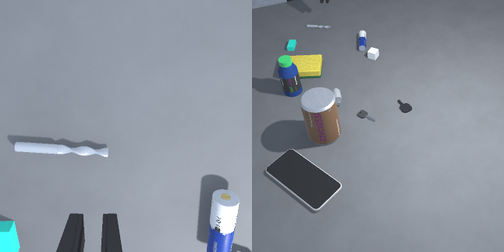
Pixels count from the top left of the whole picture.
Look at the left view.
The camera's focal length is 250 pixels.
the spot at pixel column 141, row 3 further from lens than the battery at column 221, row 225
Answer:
no
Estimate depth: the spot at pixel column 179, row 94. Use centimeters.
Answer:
18.1 cm
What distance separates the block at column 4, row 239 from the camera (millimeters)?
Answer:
218 mm
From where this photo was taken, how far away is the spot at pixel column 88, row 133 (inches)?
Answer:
7.5 in
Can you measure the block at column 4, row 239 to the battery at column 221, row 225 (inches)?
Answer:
7.5 in
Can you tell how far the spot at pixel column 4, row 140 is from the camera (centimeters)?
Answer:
18.9 cm
